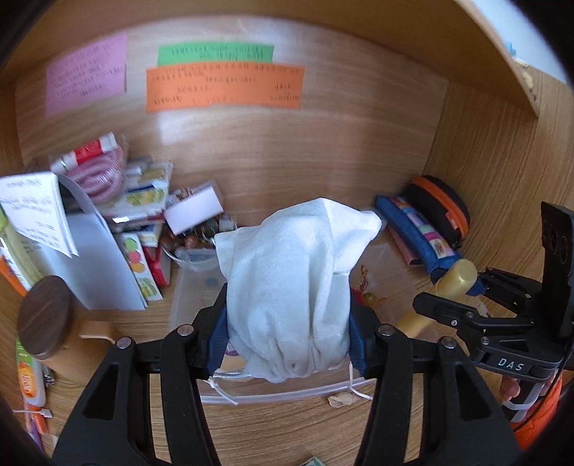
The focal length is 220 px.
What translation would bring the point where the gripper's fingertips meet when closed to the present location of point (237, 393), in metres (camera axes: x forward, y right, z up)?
(0.050, -0.051, -0.133)

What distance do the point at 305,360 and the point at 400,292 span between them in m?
0.204

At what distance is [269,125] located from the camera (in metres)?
0.283

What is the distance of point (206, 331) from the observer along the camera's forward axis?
0.075 m

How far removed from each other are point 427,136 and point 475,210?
184 millimetres

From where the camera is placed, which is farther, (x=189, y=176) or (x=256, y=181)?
(x=256, y=181)

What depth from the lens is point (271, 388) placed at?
19.1 cm

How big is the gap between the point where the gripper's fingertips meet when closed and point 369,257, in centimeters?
18.8

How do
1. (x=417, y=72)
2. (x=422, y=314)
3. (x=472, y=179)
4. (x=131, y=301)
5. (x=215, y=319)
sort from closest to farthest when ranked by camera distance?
(x=215, y=319)
(x=422, y=314)
(x=131, y=301)
(x=417, y=72)
(x=472, y=179)

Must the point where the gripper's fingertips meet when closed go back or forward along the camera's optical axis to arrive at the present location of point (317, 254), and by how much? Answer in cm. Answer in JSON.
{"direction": "back", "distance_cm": 3.5}

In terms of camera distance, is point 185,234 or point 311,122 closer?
point 185,234

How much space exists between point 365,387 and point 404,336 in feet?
0.627

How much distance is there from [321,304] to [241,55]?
0.936 ft

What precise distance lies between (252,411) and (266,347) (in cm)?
15.7

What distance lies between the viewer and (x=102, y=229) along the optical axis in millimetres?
156

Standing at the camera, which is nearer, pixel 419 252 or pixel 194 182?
pixel 194 182

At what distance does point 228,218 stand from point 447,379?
303 millimetres

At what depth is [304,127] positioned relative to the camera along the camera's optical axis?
11.80 inches

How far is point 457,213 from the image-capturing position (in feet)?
1.003

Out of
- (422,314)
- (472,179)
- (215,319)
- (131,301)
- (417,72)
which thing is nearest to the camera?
(215,319)

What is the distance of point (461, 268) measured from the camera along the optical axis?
0.123m

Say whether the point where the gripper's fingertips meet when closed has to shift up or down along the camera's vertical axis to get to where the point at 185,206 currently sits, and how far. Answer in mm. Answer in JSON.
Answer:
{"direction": "up", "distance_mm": 65}

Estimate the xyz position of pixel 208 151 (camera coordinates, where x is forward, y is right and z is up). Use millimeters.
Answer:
(278, -108, 112)

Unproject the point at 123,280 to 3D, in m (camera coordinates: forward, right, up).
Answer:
(0.206, -0.196, -0.058)

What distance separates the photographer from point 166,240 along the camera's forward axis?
256 millimetres

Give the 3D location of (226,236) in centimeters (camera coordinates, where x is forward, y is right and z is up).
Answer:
(11.6, -3.2, -0.2)

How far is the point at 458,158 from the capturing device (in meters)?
0.323
